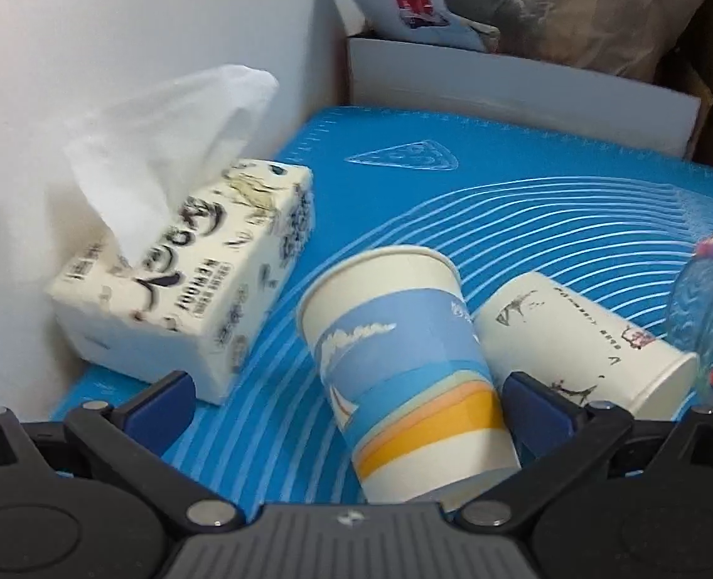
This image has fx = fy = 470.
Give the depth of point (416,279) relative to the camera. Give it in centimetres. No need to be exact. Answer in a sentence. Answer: Point (416,279) sits 16 cm from the camera.
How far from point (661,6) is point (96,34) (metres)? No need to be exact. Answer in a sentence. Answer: As the crow flies, point (96,34) to point (661,6) is 0.52 m.
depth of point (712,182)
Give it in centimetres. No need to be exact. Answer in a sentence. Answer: Point (712,182) is at a depth of 35 cm.
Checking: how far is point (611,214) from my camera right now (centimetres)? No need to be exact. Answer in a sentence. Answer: Relative to the camera, point (611,214) sits at a depth of 31 cm.
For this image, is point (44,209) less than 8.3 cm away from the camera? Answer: no
